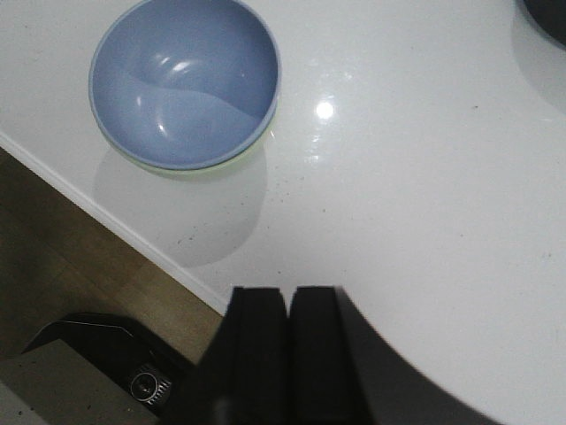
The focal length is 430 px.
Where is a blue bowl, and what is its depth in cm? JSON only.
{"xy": [183, 79], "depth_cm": 35.6}
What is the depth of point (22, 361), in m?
0.726
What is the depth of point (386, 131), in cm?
37.2
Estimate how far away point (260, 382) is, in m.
0.079
